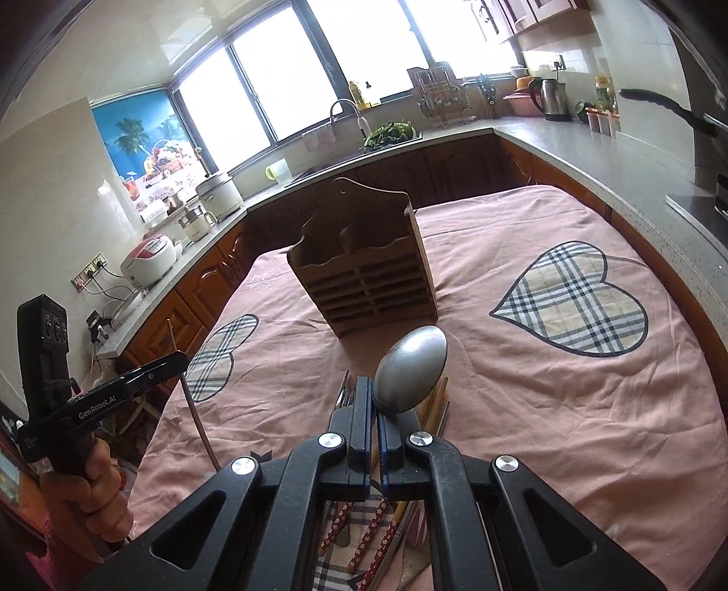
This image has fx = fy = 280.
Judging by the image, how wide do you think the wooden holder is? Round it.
Around 0.15 m

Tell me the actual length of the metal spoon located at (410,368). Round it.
Around 0.04 m

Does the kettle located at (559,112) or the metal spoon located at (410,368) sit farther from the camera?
The kettle

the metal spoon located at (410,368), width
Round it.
Around 0.02 m

